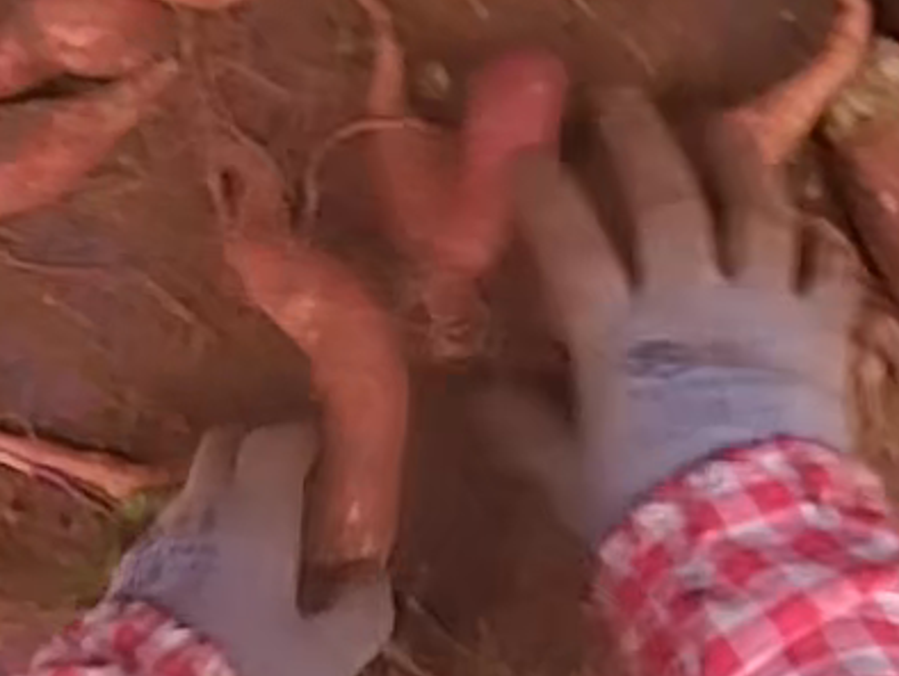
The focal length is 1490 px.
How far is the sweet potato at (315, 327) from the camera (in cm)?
52.3
